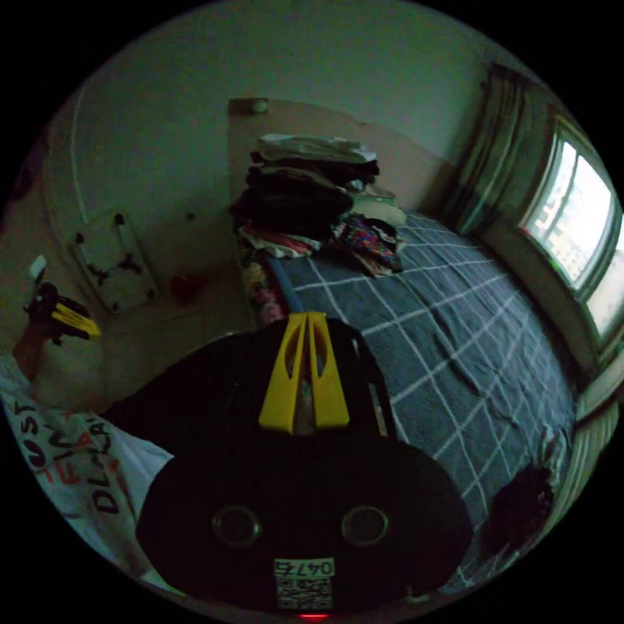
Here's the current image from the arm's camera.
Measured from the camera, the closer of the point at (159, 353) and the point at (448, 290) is the point at (448, 290).
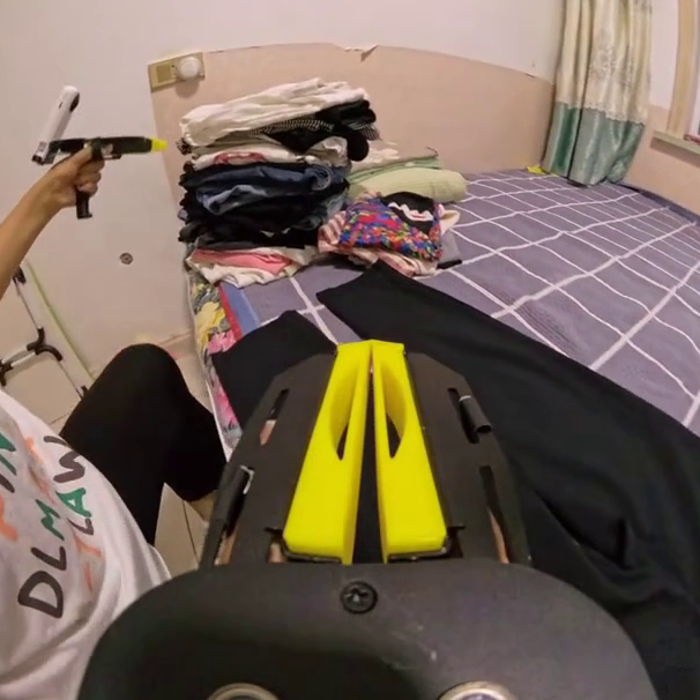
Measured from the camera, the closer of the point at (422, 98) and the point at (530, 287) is the point at (530, 287).
